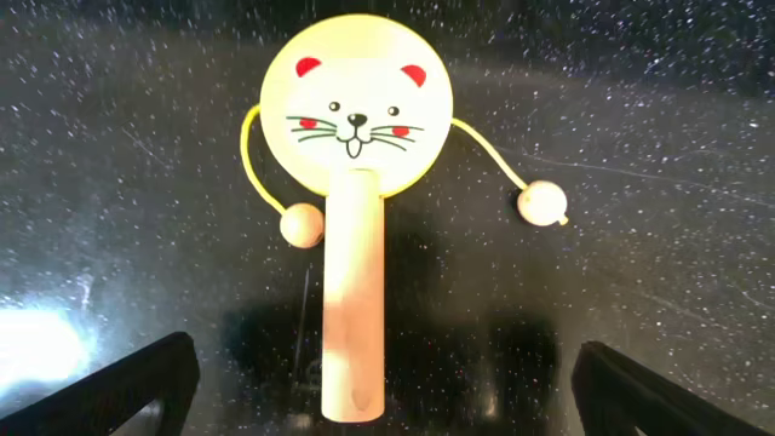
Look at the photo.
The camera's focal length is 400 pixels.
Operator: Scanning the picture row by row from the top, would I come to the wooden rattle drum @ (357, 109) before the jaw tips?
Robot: Yes.
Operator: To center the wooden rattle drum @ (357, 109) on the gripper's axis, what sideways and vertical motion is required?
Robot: Left by 0.8 cm, then up by 5.4 cm.
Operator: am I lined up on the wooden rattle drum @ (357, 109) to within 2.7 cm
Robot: No.
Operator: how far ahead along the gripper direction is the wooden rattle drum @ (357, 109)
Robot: Around 3.3 cm.
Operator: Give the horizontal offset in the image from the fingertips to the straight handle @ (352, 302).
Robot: Left by 0.8 cm.
